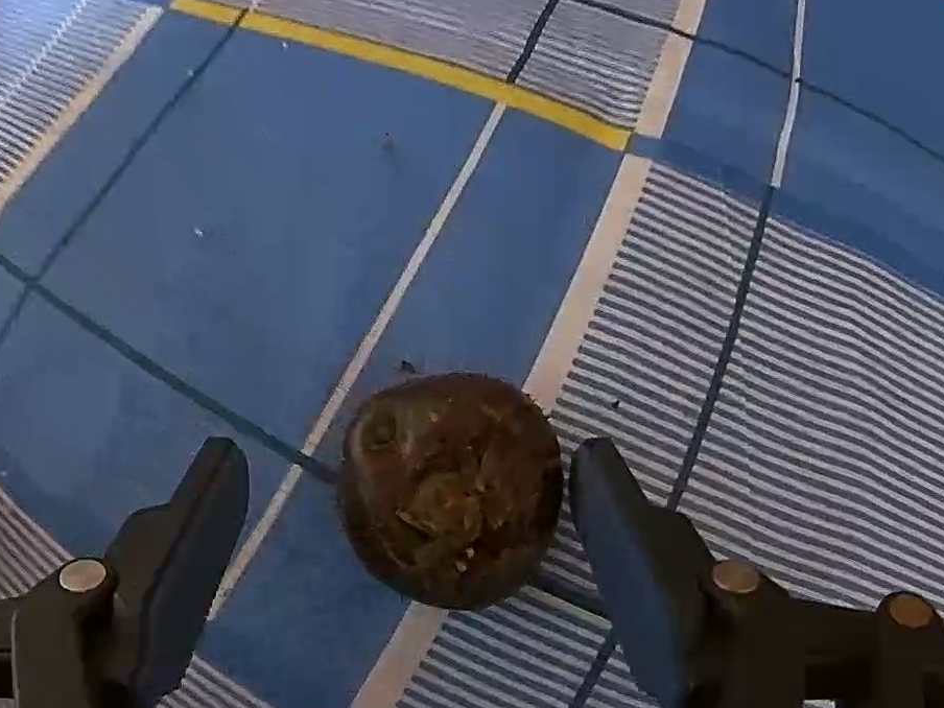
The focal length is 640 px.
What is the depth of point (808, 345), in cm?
13.3
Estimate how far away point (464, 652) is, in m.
0.11
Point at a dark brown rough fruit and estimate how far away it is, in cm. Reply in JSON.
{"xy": [451, 487], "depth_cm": 11.0}
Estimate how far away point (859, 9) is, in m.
0.17
